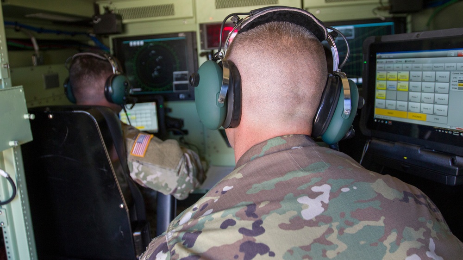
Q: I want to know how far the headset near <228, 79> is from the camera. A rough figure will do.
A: The camera depth at the headset near <228, 79> is 80 centimeters.
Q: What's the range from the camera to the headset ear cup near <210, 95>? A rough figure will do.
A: The headset ear cup near <210, 95> lies at roughly 83 centimeters from the camera.
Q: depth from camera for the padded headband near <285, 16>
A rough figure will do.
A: As far as I can tell, the padded headband near <285, 16> is 84 centimeters from the camera.
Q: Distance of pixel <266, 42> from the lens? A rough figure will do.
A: Pixel <266, 42> sits 81 centimeters from the camera.
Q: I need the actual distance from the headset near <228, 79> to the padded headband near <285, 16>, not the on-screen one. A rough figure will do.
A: The estimated distance from the padded headband near <285, 16> to the headset near <228, 79> is 13 centimeters.
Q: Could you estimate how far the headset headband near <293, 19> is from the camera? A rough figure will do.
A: Relative to the camera, the headset headband near <293, 19> sits at a depth of 84 centimeters.
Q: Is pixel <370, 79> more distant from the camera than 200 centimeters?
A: Nope
